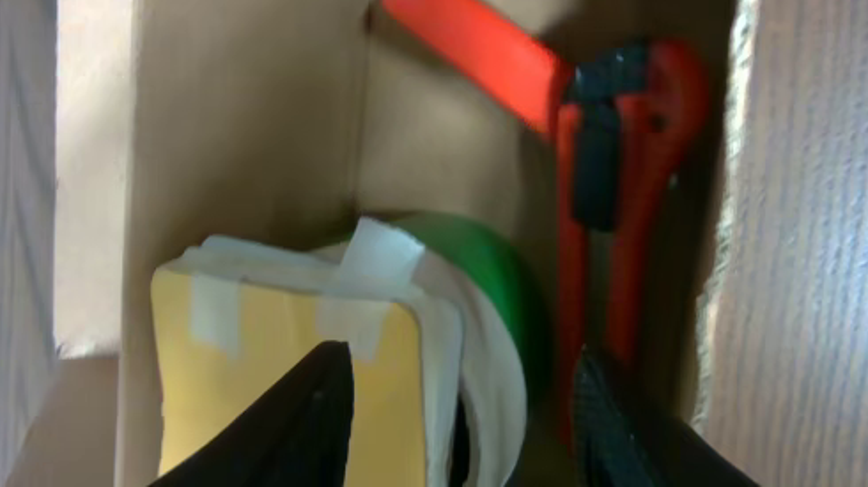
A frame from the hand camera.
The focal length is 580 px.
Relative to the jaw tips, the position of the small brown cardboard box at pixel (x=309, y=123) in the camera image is higher.
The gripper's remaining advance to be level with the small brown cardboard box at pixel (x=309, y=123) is 12 cm.
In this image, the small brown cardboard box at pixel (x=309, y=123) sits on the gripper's left.
